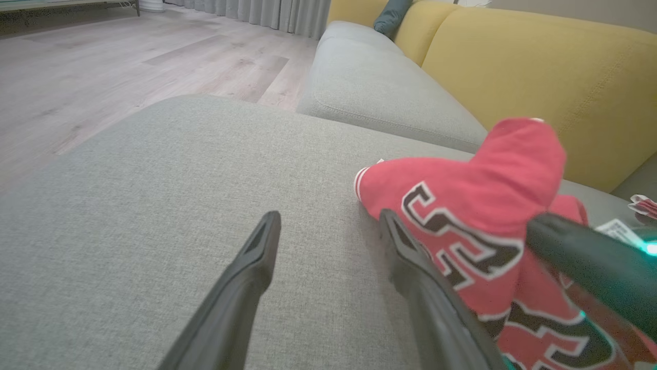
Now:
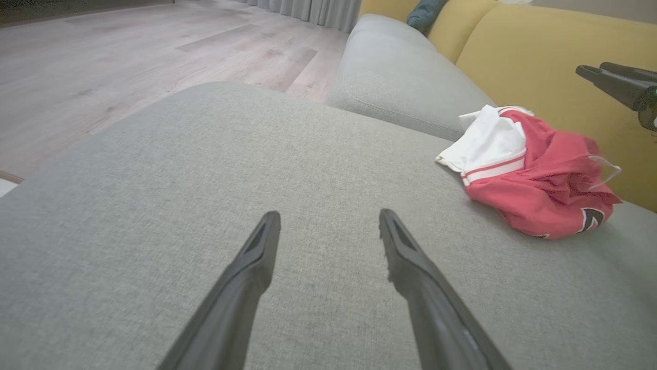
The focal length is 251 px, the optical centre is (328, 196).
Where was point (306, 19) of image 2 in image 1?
[275, 28]
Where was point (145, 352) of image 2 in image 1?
[122, 357]
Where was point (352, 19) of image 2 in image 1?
[321, 26]
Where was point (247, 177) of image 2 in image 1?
[216, 186]
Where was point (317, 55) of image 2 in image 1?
[288, 63]
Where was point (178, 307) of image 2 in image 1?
[153, 313]
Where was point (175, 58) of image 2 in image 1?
[143, 72]
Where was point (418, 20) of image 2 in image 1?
[384, 25]
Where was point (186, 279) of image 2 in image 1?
[159, 286]
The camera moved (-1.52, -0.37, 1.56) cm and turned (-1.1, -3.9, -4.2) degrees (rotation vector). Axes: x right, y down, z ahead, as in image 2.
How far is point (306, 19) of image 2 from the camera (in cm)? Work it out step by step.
Match in image 1: (275, 28)
Lens distortion: small
With the camera's turn undone = (275, 28) rotated by (1.1, 3.9, 4.2) degrees = (305, 20)
Disparity in x = 305 - 306 = -1 px, too small to triangulate
Estimated depth: about 324.6 cm
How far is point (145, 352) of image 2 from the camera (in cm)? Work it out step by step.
Match in image 1: (122, 357)
Lens distortion: too large to triangulate
Estimated depth: about 13.5 cm
